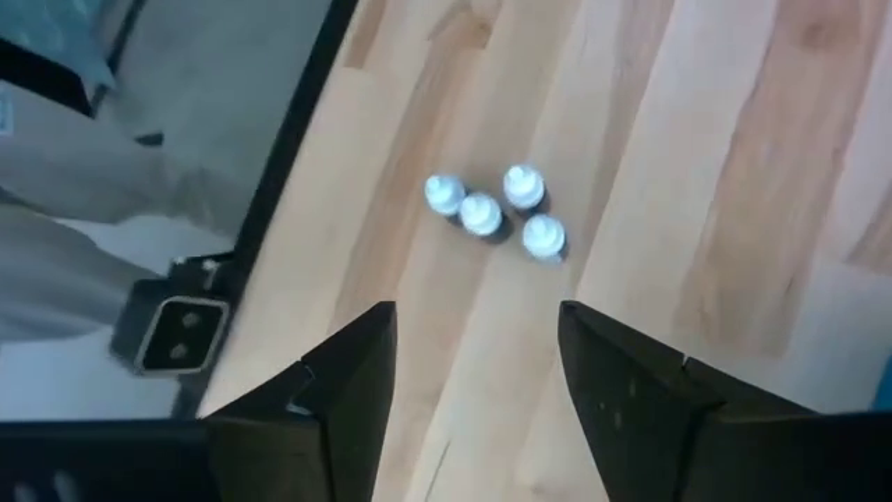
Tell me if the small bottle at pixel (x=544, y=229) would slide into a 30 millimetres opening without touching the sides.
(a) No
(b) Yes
(b)
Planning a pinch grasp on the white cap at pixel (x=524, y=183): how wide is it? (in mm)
18 millimetres
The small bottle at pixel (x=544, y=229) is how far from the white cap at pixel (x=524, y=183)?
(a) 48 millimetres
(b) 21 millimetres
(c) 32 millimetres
(b)
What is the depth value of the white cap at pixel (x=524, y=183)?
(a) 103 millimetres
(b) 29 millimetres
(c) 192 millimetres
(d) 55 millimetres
(c)
